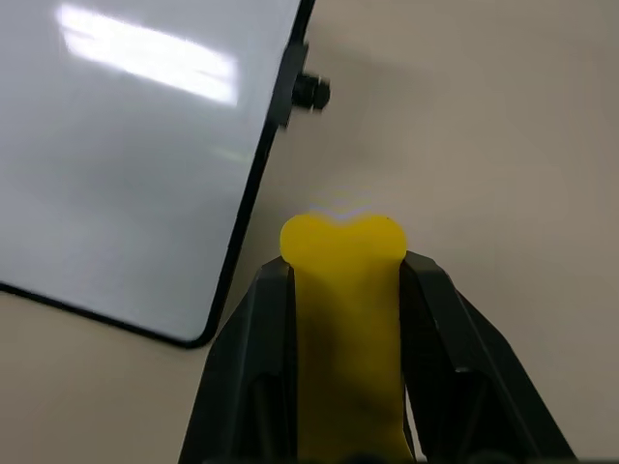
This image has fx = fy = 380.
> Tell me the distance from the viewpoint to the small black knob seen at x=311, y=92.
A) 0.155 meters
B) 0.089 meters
A)
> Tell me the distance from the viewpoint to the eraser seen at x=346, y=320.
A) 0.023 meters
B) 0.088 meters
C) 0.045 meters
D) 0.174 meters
B)
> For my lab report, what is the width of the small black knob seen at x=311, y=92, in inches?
0.6 inches
